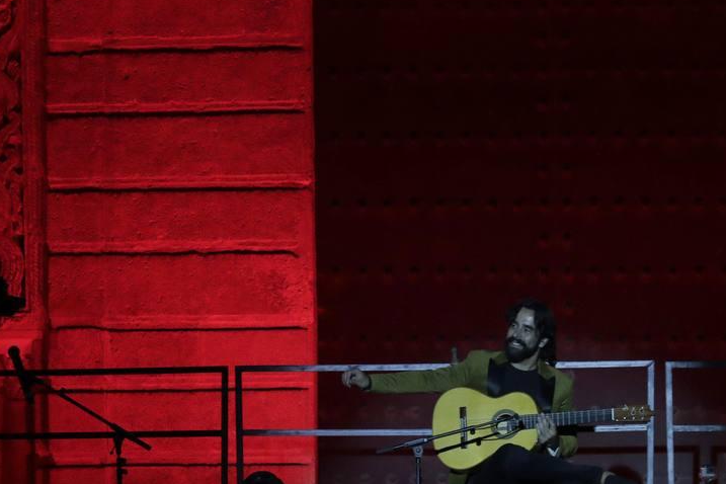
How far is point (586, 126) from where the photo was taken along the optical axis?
18086mm

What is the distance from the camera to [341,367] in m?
15.4

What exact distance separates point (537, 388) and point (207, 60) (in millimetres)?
3896

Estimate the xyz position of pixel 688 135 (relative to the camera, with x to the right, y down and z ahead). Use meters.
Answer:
(1.84, -0.61, 18.02)

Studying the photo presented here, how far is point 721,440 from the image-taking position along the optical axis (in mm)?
17729

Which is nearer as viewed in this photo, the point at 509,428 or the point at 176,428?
the point at 509,428

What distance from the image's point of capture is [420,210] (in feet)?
59.9

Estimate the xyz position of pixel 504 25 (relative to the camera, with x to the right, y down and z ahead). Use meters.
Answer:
(0.81, -1.23, 18.19)

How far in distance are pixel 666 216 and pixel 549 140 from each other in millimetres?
795

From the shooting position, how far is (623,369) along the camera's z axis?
705 inches

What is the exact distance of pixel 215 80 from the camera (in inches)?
707

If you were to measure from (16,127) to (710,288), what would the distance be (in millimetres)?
3994

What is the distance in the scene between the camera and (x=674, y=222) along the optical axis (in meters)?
18.0

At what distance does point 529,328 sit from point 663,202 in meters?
3.34

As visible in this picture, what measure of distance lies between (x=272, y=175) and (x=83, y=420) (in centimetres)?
175

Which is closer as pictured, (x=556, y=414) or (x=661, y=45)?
(x=556, y=414)

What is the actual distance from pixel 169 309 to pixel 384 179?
1.45m

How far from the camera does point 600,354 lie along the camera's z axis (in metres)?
17.9

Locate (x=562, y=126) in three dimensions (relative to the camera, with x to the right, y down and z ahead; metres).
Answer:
(1.13, -0.66, 18.09)

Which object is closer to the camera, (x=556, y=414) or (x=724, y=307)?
(x=556, y=414)

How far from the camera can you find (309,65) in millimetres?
18032
